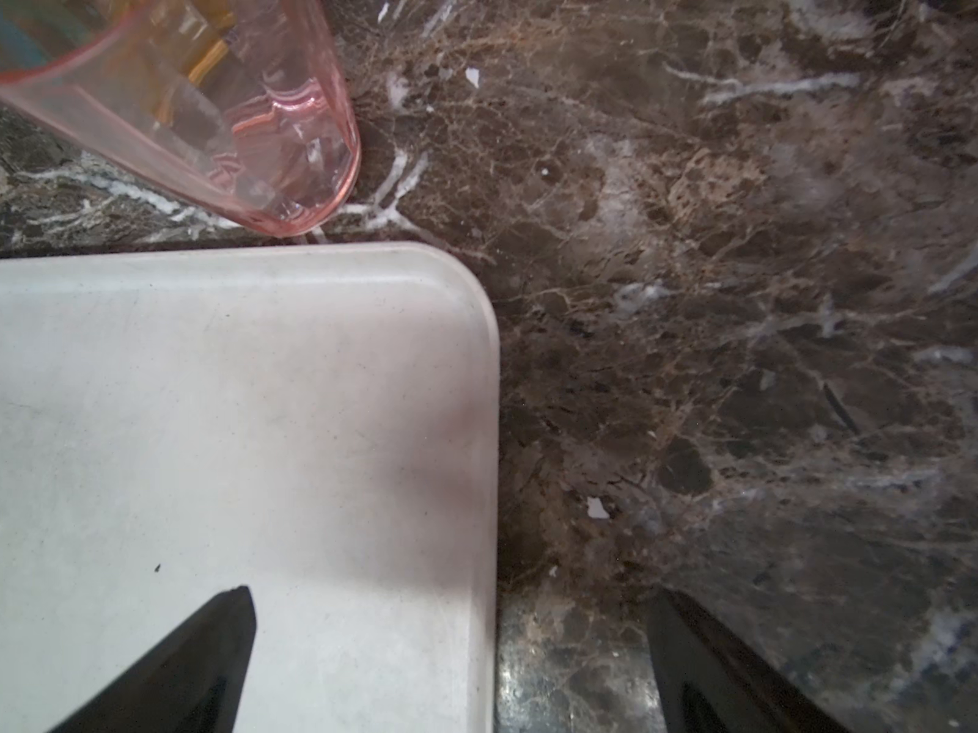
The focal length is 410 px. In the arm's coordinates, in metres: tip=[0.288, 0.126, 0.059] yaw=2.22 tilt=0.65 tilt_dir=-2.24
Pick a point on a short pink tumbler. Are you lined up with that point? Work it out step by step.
Short pink tumbler: pixel (202, 90)
Spot straight below the gripper: (472, 564)
Offset right in the image ≈ -0.051 m
Offset up in the image ≈ 0.109 m
Image right, in the arm's axes = (cos(yaw), sin(yaw)) = (cos(2.22), sin(2.22)) = (-0.605, 0.797)
Image up, in the arm's axes = (-sin(yaw), cos(yaw)) = (-0.797, -0.605)
Move = offset right × image right + offset up × image up = -0.051 × (-0.605, 0.797) + 0.109 × (-0.797, -0.605) = (-0.056, -0.107) m
Goal = tip + move = (0.288, 0.126) + (-0.056, -0.107) = (0.232, 0.019) m
Distance to move = √((-0.056)² + (-0.107)²) = 0.121 m
Lined up (within 0.02 m)? 0.121 ≥ 0.02, so no
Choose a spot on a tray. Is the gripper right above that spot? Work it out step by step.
Tray: pixel (178, 426)
Spot straight below the gripper: (472, 564)
Offset right in the image ≈ -0.118 m
Offset up in the image ≈ 0.043 m
Image right, in the arm's axes = (cos(yaw), sin(yaw)) = (cos(2.22), sin(2.22)) = (-0.605, 0.797)
Image up, in the arm's axes = (-sin(yaw), cos(yaw)) = (-0.797, -0.605)
Move = offset right × image right + offset up × image up = -0.118 × (-0.605, 0.797) + 0.043 × (-0.797, -0.605) = (0.037, -0.120) m
Goal = tip + move = (0.288, 0.126) + (0.037, -0.120) = (0.325, 0.006) m
Distance to move = √(0.037² + (-0.120)²) = 0.126 m
Lined up (within 0.02 m)? 0.126 ≥ 0.02, so no
